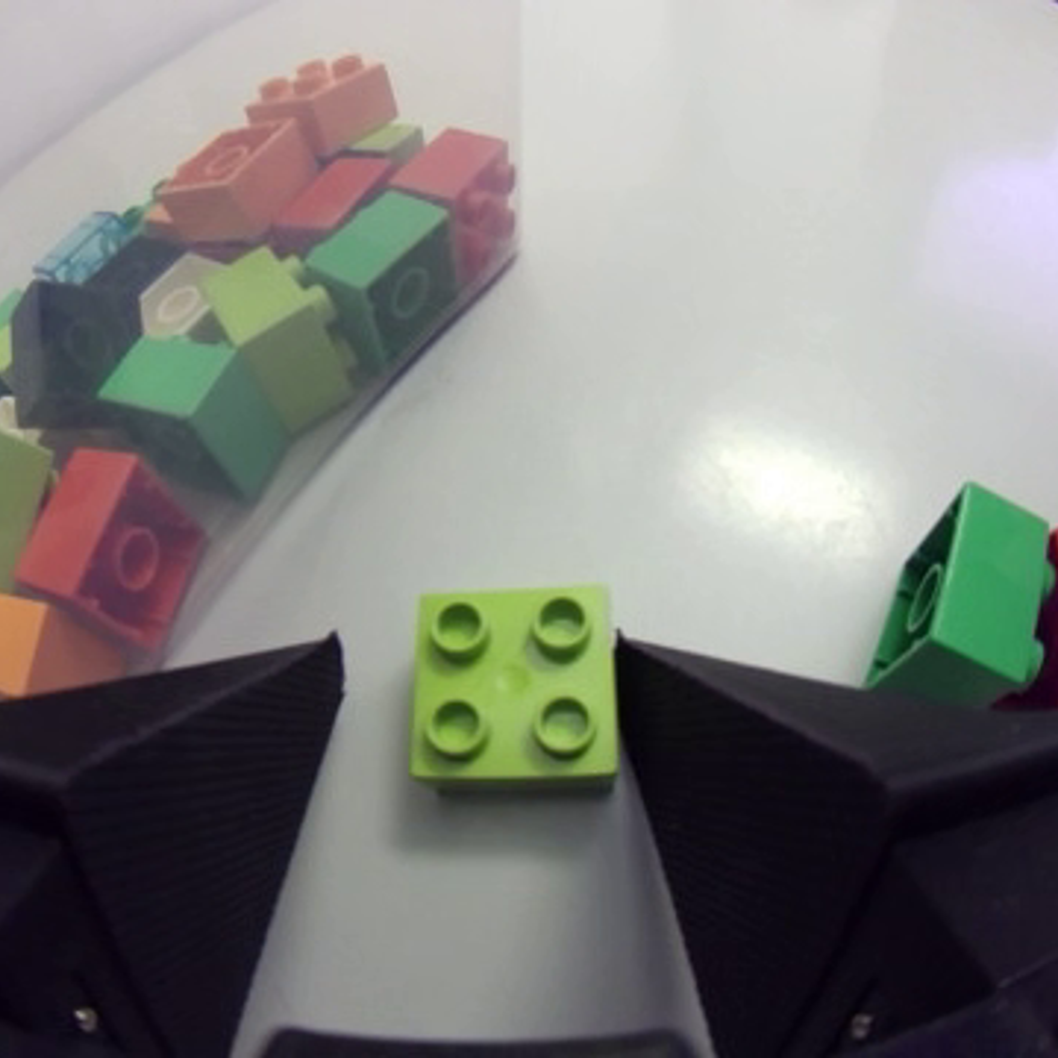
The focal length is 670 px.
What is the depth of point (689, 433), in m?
0.142
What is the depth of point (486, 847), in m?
0.102
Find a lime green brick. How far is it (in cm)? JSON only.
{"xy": [515, 686], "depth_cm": 9.9}
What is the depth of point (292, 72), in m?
0.089
